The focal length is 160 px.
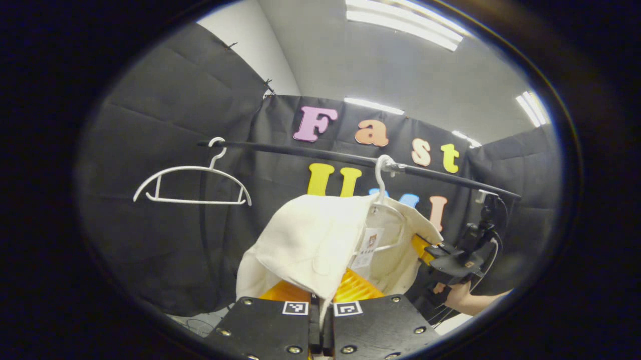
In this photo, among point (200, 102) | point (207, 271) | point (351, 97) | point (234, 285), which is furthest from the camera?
point (351, 97)

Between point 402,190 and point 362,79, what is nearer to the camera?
point 402,190

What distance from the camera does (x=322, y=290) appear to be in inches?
3.41

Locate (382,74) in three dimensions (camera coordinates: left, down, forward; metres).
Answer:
(-0.949, -1.859, 1.768)

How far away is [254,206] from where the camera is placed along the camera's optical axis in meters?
0.98

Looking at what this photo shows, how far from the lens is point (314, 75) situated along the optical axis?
2228 mm

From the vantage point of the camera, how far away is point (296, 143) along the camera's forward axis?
3.718 feet

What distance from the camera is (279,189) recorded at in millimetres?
1020

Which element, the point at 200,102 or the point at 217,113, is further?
the point at 217,113

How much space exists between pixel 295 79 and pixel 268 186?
262.5 centimetres

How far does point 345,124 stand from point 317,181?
0.53 m

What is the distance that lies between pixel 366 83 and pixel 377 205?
2773mm

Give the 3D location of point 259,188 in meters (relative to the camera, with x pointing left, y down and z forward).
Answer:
(0.403, 0.050, 1.013)

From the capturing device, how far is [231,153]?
966 millimetres

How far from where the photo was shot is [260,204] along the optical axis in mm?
992

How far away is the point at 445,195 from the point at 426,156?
1.244 ft

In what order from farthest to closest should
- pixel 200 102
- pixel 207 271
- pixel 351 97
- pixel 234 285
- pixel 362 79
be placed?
pixel 351 97 > pixel 362 79 > pixel 234 285 > pixel 207 271 > pixel 200 102

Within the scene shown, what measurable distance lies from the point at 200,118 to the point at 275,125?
0.61m

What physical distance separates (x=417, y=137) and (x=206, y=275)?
197.9cm

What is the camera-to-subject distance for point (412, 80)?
1.63 metres

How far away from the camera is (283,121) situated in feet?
3.77

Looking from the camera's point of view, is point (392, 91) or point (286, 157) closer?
point (286, 157)

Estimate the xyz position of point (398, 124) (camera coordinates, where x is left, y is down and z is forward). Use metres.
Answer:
(-0.629, -0.520, 1.089)
